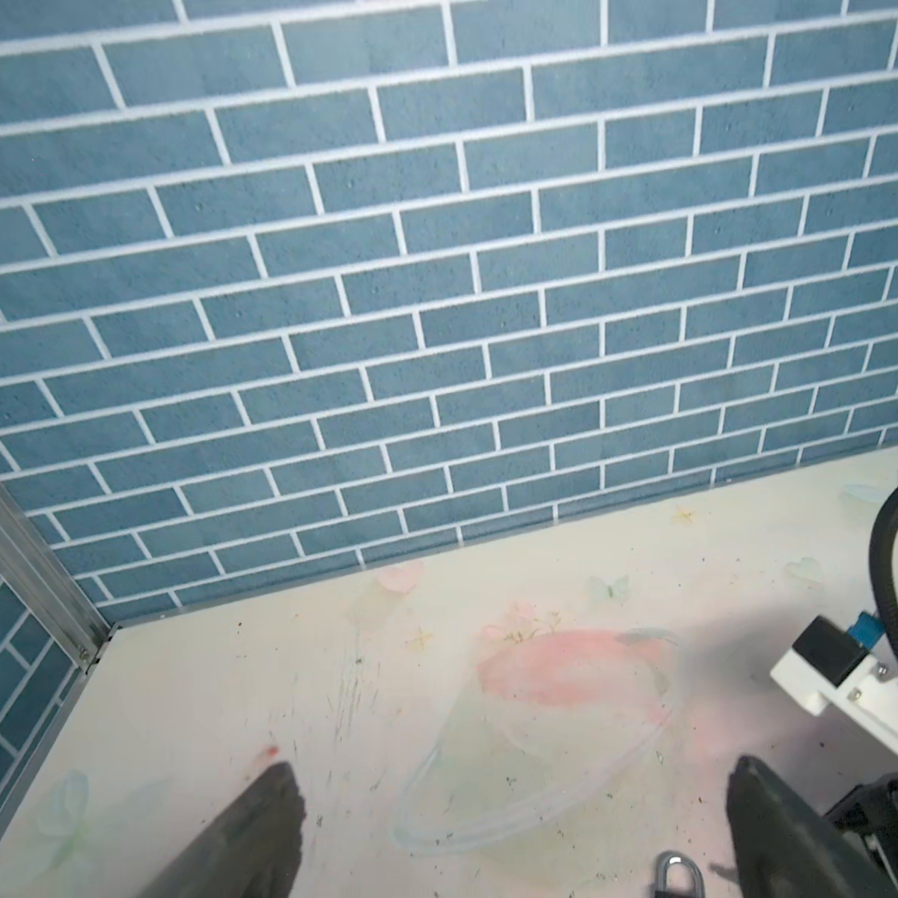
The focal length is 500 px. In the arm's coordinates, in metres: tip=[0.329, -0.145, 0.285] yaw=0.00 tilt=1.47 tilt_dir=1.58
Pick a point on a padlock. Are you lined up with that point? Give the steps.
Padlock: at (671, 858)
Spot straight below the gripper: below the image
Error right in the image ≈ 0.086 m
Error up in the image ≈ 0.103 m
Image right, in the arm's axes = (cos(yaw), sin(yaw)) = (cos(0.00), sin(0.00)) = (1.000, 0.000)
Image up, in the arm's axes = (-sin(yaw), cos(yaw)) = (0.000, 1.000)
Move = error right · image right + error up · image up = 0.086 · (1.000, 0.000) + 0.103 · (0.000, 1.000) = (0.086, 0.103) m
New position = tip + move = (0.329, -0.145) + (0.086, 0.103) = (0.415, -0.042) m
Length of the move = √(0.086² + 0.103²) = 0.134 m
Lined up (within 0.02 m)? 0.134 ≥ 0.02, so no
